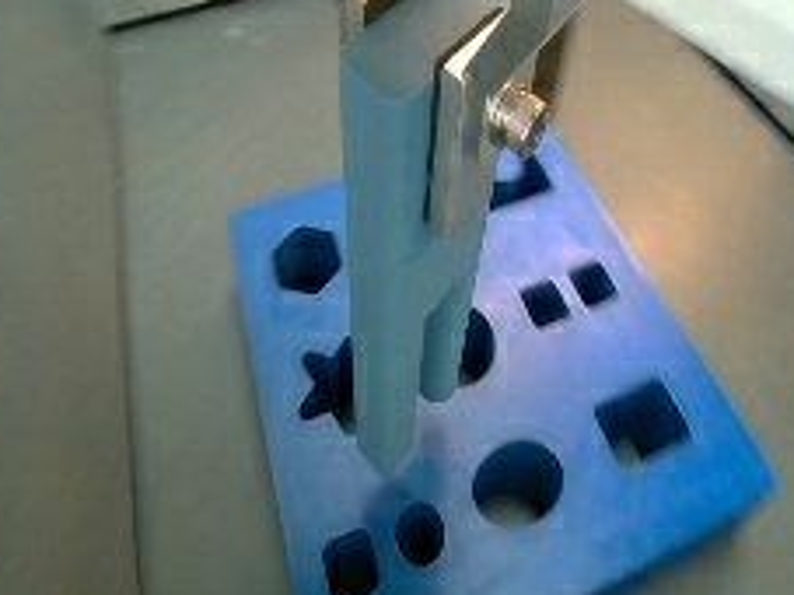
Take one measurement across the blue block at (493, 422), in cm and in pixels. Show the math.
Actual span ≈ 23.1 cm
Endpoints: (273, 471), (711, 375)
Span in pixels = √((711 − 273)² + (471 − 375)²) = 448 px
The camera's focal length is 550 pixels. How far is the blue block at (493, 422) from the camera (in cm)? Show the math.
Depth = focal length × actual span / span in pixels = 550 × 23.1 / 448 = 28.4 cm
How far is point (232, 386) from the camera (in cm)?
34.4
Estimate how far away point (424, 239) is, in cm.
15.4
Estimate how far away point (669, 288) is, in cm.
38.1
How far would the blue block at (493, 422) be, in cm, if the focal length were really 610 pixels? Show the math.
Depth = focal length × actual span / span in pixels = 610 × 23.1 / 448 = 31.5 cm
